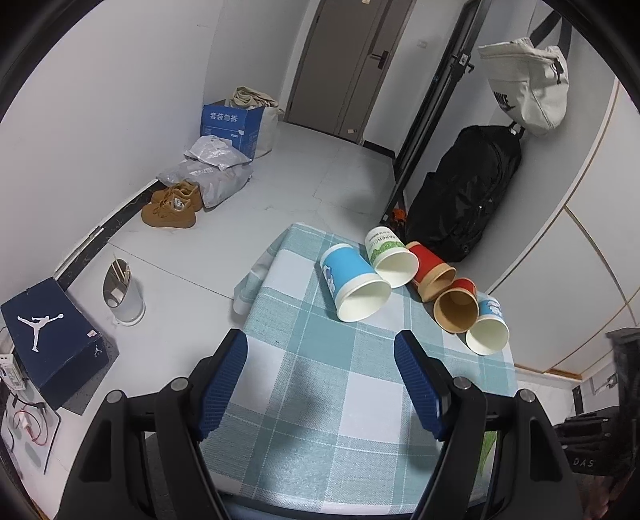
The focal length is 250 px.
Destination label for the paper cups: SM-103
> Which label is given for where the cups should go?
The cups should go to SM-103.
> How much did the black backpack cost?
The photo can't show what the backpack cost.
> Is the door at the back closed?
Yes, the door at the back is closed.
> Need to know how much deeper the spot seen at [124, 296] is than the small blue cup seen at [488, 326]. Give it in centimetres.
19.3
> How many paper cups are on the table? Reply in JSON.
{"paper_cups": 5}
